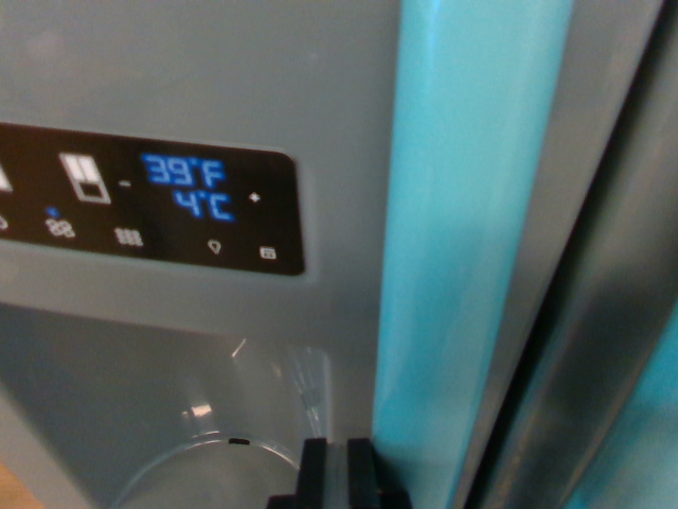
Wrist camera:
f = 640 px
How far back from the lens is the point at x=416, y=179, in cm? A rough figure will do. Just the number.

11

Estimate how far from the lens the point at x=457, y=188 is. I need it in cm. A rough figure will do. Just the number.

10

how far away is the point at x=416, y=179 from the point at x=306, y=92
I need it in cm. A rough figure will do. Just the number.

3

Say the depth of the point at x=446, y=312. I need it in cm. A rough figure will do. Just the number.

12

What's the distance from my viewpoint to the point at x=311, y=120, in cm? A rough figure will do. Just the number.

13

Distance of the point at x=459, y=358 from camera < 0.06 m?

No.

